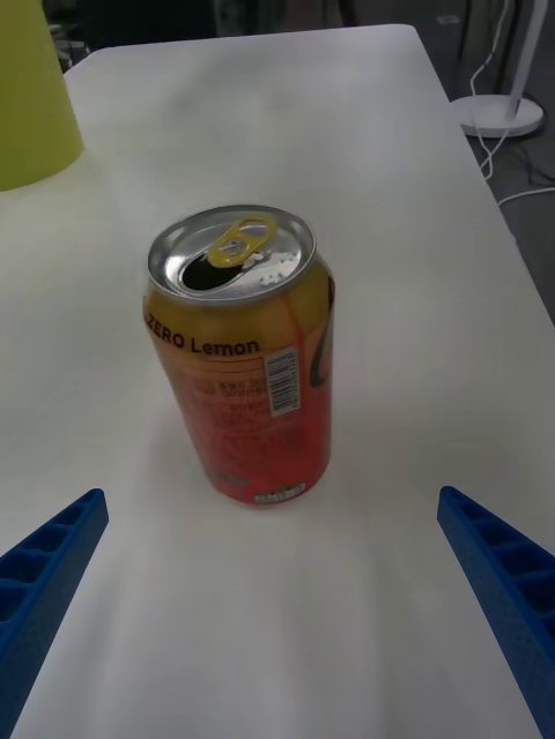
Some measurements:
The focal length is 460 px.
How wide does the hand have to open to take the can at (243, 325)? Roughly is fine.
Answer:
Looks like 6cm.
